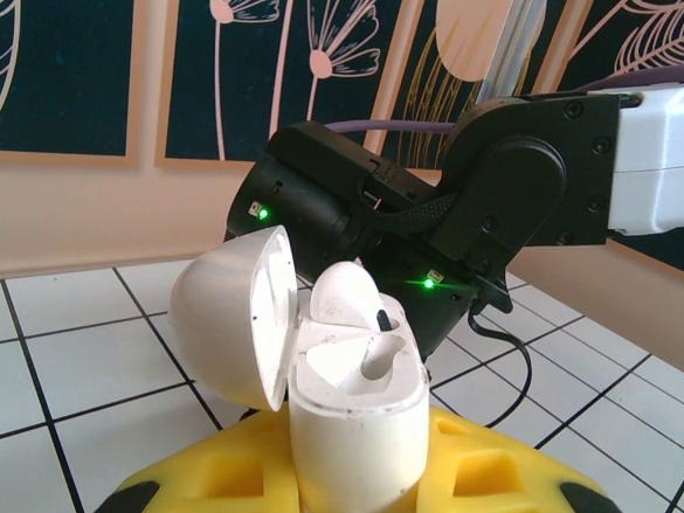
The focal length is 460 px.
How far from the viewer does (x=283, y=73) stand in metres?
0.579

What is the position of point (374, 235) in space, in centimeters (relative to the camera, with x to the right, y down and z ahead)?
(1.5, -1.0, 21.7)

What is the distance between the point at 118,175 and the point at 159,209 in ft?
0.208

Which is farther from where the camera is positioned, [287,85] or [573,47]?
[573,47]

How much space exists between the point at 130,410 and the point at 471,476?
332 millimetres

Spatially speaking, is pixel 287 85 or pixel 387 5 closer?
pixel 287 85

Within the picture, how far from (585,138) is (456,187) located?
0.163 ft

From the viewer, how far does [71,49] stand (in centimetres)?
43.1

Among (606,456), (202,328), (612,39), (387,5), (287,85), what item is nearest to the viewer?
(202,328)

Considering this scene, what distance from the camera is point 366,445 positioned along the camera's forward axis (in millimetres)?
58

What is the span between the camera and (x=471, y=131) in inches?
7.24

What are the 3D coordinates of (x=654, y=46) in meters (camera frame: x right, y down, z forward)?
(0.457, -0.308, 0.674)

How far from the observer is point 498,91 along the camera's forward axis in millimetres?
831

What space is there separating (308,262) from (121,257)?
41.4 centimetres

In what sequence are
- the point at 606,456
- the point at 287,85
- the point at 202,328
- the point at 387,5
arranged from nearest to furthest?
the point at 202,328
the point at 606,456
the point at 287,85
the point at 387,5

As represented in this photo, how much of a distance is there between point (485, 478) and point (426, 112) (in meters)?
0.769

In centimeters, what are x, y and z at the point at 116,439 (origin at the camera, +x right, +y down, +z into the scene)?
(-15.5, 12.6, 31.3)

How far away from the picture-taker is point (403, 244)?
21.4cm

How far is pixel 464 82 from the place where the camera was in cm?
80.6

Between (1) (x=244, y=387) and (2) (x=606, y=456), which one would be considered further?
(2) (x=606, y=456)

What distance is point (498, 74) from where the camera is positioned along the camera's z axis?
0.826 metres

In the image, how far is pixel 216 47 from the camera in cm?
51.3

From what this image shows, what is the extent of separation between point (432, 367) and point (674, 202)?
339 millimetres
